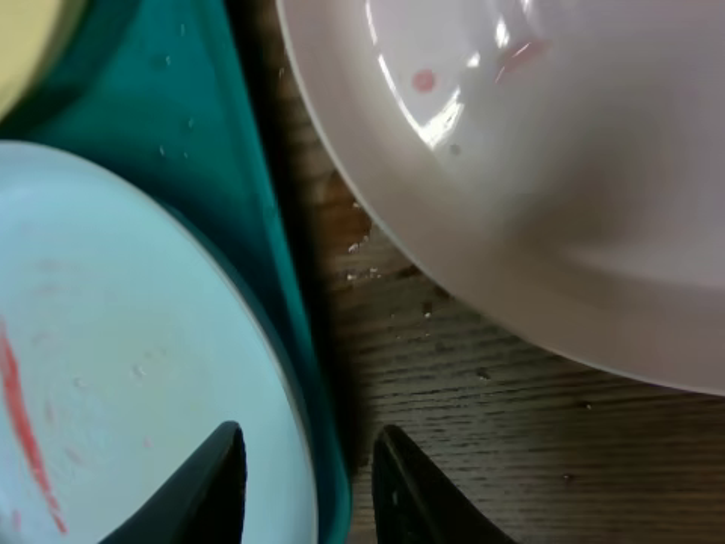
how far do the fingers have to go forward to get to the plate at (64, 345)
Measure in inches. 2.7
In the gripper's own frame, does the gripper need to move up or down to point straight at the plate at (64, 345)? down
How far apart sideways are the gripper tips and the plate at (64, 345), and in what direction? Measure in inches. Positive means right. -3.3
